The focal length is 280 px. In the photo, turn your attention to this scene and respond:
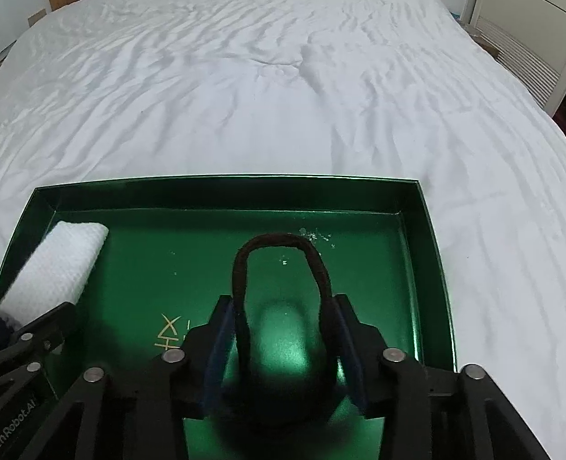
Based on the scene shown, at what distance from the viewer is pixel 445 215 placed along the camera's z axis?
181mm

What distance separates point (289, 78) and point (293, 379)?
291 millimetres

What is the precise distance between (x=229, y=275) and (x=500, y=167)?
0.865 ft

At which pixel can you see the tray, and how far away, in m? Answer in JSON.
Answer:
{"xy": [428, 239], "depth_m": 0.153}

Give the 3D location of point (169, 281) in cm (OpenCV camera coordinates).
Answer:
(-7.1, 3.2, 16.6)

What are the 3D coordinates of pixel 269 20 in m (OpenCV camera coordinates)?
(-0.025, -0.403, 0.433)

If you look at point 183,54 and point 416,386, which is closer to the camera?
point 416,386

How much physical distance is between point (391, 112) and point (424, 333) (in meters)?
0.209

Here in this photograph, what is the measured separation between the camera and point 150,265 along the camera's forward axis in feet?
0.560

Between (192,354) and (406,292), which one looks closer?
(192,354)

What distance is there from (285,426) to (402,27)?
0.669m

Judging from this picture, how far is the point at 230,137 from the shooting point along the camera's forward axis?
228mm

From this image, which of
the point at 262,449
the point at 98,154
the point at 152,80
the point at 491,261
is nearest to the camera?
the point at 262,449

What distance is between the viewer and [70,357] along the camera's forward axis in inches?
5.22

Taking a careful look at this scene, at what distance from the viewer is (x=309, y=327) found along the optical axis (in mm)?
152

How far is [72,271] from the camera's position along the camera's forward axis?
15.3cm

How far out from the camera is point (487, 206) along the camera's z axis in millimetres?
185

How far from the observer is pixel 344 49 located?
1.128ft
